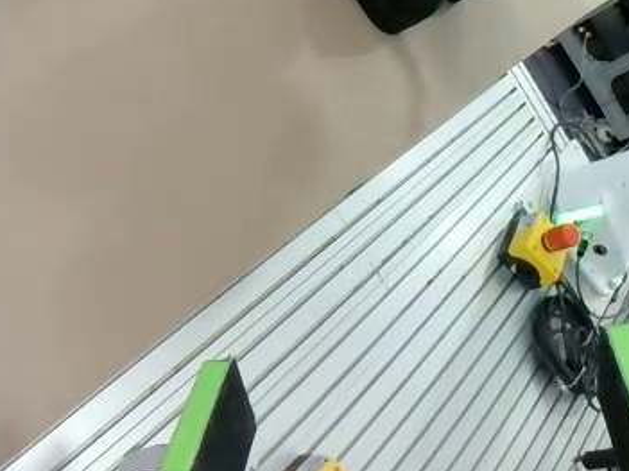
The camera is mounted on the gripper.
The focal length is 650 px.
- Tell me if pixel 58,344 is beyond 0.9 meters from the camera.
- No
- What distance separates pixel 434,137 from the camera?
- 0.873 meters
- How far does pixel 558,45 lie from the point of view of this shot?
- 2.778 meters
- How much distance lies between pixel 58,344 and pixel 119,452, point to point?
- 0.184 meters
